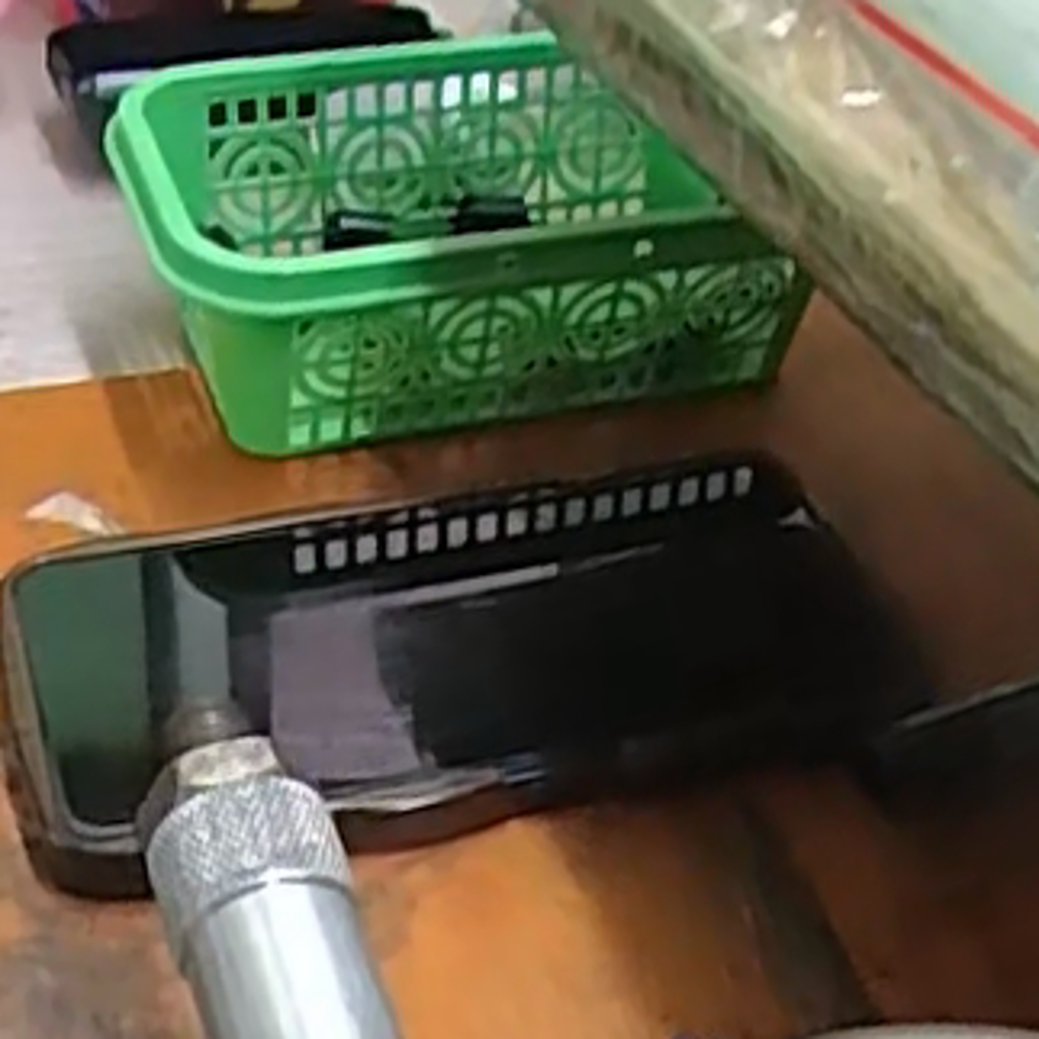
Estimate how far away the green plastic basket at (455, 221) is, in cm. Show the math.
Opposite edges: (195, 366), (806, 275)
Physical size ≈ 14.2 cm
Size in the image = √((806 - 195)² + (366 - 275)²) = 618 px
Focal length ≈ 1820 px
Depth = focal length · physical size / size in the image = 1820 · 14.2 / 618 = 41.8 cm
